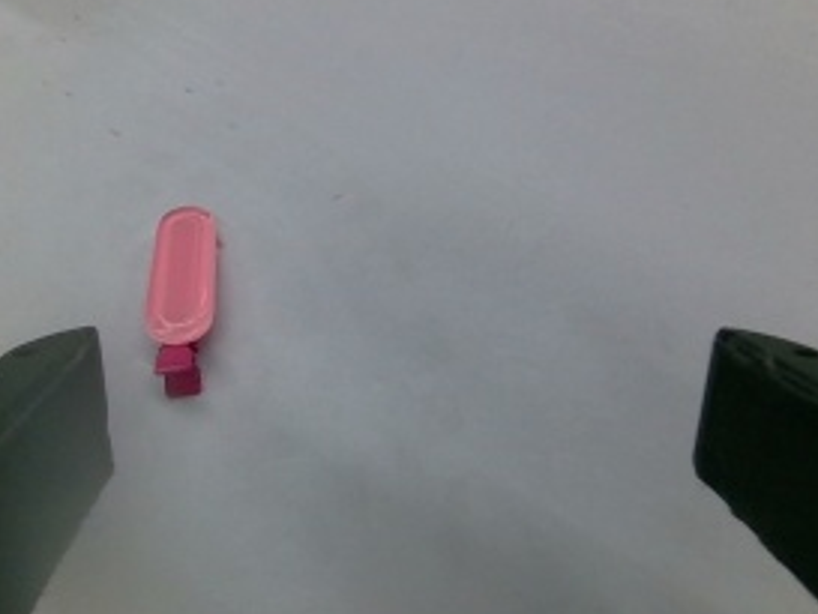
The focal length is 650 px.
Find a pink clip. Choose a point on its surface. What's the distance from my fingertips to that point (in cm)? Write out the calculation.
Where the fingertips would meet: pixel (392, 349), depth ≈ 11.2 cm
Pink clip: pixel (184, 259), depth ≈ 15.9 cm
Ahead = object depth - fingertip depth = 15.9 - 11.2 = 4.7 cm
Right of the fingertips ≈ -4.7 cm
Down from the fingertips ≈ -1.9 cm
Distance = √(ahead² + right² + down²) = √(4.7² + (-4.7)² + (-1.9)²) = 6.9 cm
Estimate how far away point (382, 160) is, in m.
0.188
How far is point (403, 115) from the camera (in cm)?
19.8
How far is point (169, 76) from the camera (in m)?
0.208
